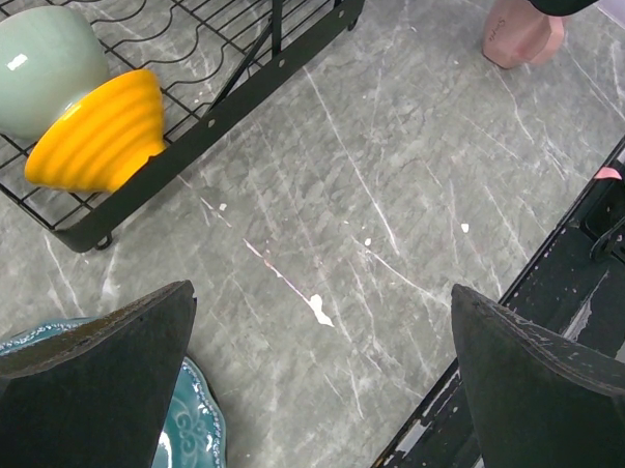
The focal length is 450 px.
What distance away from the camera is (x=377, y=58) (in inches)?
20.52

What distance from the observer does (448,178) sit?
47.4 centimetres

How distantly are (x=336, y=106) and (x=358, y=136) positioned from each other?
1.68 inches

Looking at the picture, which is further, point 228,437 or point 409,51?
point 409,51

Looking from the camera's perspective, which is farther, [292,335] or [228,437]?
[292,335]

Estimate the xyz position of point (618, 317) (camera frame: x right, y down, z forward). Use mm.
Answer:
(315, 86, 437)

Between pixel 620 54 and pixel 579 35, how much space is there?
2.39 inches

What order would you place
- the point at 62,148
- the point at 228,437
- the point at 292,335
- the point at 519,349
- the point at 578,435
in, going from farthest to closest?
the point at 292,335
the point at 228,437
the point at 62,148
the point at 519,349
the point at 578,435

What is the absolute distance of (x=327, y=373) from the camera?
38.7 centimetres

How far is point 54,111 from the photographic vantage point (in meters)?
0.35

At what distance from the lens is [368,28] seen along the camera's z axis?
0.54m

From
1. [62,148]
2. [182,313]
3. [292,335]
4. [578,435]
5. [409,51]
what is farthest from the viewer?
[409,51]

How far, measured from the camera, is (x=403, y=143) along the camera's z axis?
484mm

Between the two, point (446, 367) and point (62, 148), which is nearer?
point (62, 148)

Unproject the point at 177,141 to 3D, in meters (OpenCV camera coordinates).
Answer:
(-0.110, -0.076, 0.375)

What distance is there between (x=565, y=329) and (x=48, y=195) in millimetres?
503

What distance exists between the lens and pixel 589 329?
0.43m

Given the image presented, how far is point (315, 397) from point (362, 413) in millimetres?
43

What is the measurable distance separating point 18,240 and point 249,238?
19.5 cm

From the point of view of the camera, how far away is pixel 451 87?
1.710 ft

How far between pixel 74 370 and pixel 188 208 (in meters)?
0.35

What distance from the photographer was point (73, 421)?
85 millimetres

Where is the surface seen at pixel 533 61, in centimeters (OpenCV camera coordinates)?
(25.2, -19.7, 49.7)
